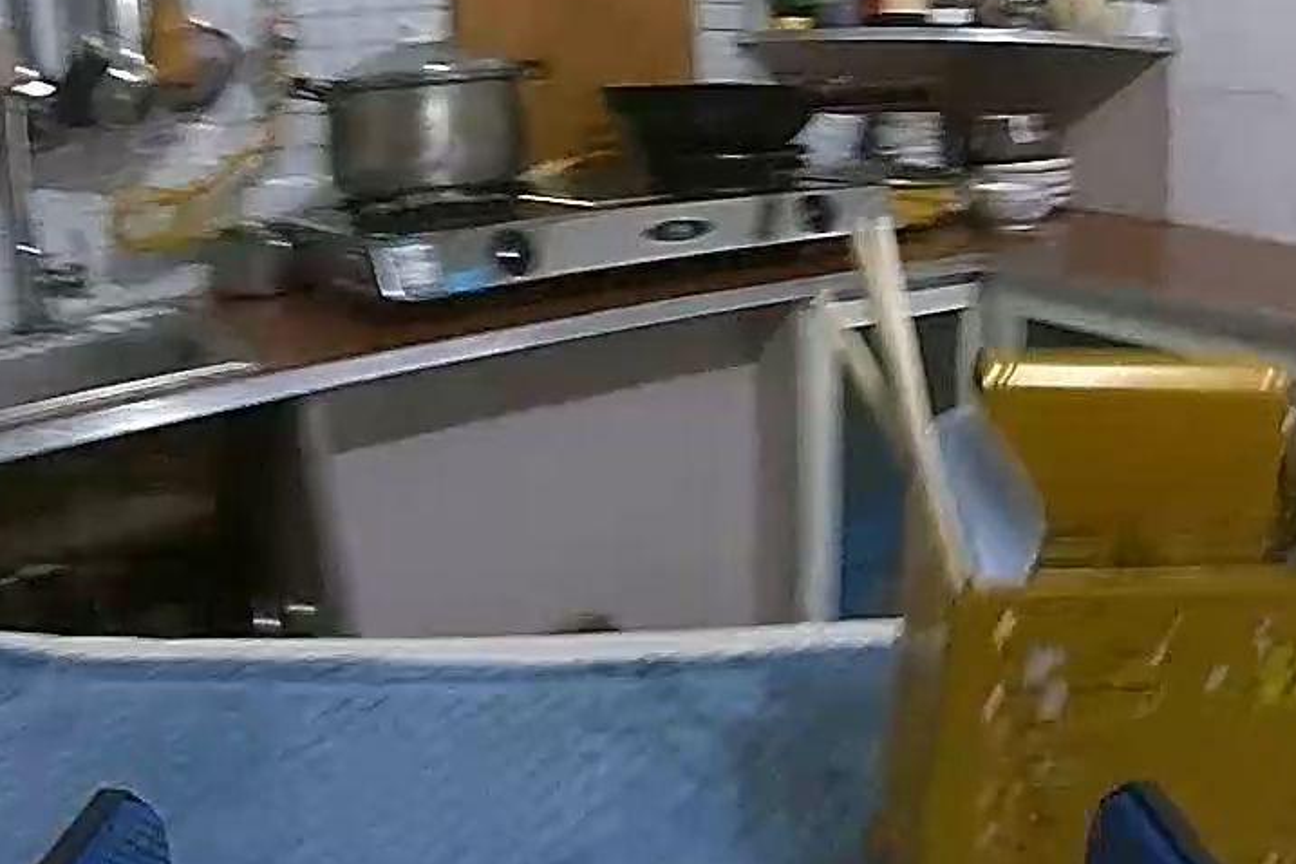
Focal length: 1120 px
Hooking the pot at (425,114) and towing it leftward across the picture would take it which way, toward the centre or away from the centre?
away from the centre

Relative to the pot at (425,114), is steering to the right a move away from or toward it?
away from

